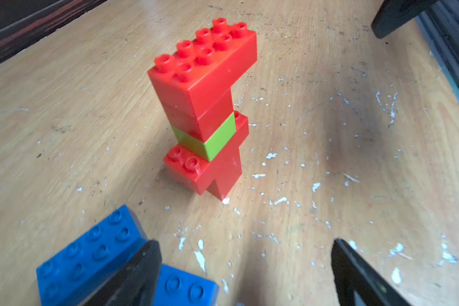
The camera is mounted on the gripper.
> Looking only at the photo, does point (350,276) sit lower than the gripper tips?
Yes.
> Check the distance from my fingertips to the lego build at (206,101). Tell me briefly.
Around 70 mm to the lego build at (206,101).
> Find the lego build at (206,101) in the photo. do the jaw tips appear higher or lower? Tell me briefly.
The jaw tips are lower in the photo.
